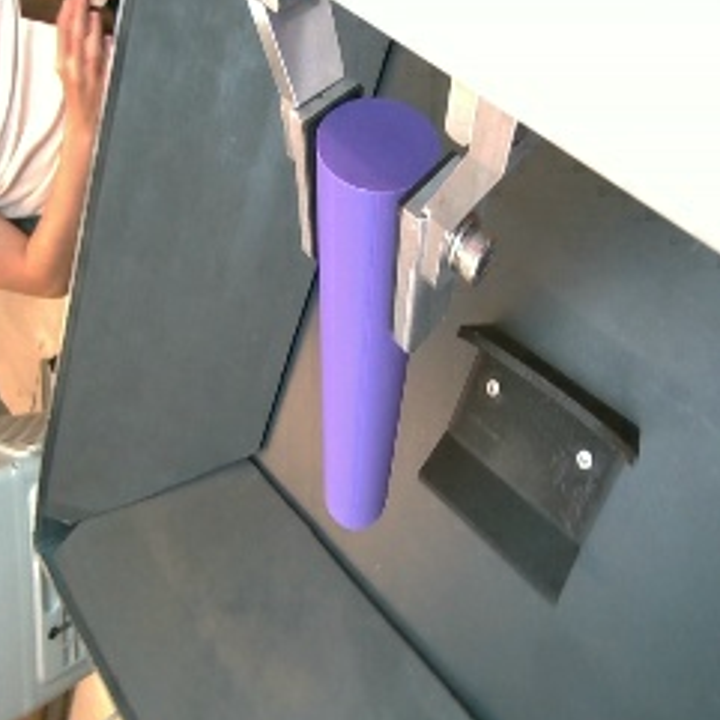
Camera-to-spot at (x=294, y=422) range? A rough figure will do. Say it as you would aloud.

four hundred eighty-eight millimetres

Less than 150 millimetres between the lens and the spot at (x=703, y=676)? (Y/N)

N

what is distance of the spot at (x=306, y=413) to the camera
A rough figure will do. Say it as you would aloud.

four hundred eighty millimetres

Who's farther from the camera here, the spot at (x=267, y=165) or the spot at (x=536, y=156)?

the spot at (x=267, y=165)

Determine the distance from the spot at (x=536, y=156) to the spot at (x=306, y=413). A rough figure will do. Say it as you would aloud.

two hundred seventy-six millimetres

Could you work out the distance between the spot at (x=294, y=422) and the spot at (x=703, y=676)? A rough figure will do. Say it as you would aloud.

three hundred sixty-four millimetres

